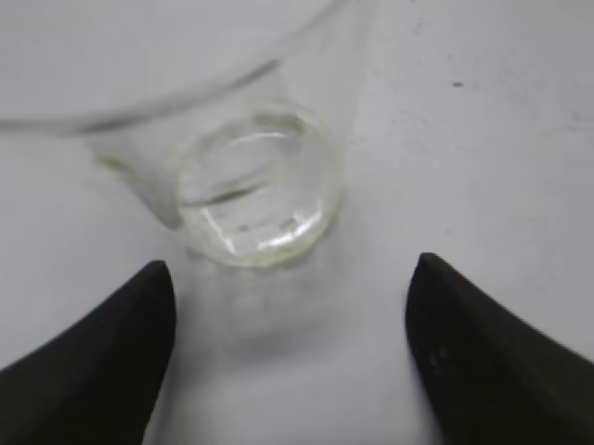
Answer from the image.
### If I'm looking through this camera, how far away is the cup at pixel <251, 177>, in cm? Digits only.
13.7

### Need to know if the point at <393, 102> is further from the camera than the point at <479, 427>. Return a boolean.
true

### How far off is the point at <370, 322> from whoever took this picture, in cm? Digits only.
11.9

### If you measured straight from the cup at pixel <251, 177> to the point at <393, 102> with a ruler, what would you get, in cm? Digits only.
4.9

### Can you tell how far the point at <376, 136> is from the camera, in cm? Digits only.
13.8

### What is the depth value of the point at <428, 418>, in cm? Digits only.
10.9

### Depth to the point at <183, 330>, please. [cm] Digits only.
12.5

